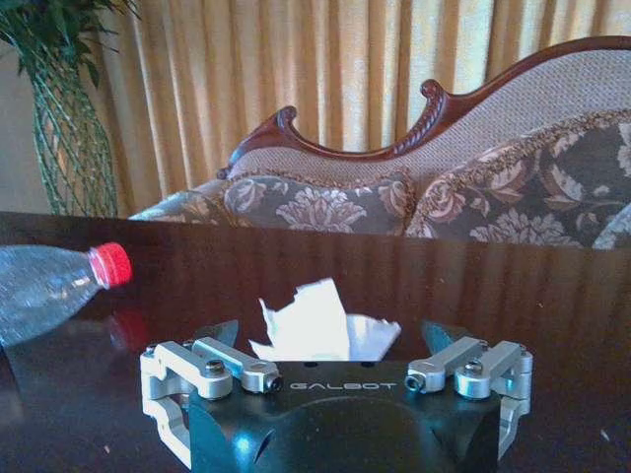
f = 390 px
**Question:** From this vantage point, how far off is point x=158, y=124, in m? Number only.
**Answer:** 2.35

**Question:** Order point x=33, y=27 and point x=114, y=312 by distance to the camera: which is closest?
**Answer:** point x=114, y=312

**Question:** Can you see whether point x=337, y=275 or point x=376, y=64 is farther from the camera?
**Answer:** point x=376, y=64

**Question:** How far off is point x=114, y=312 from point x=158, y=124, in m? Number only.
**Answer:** 2.34

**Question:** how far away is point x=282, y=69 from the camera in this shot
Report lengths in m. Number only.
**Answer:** 2.05

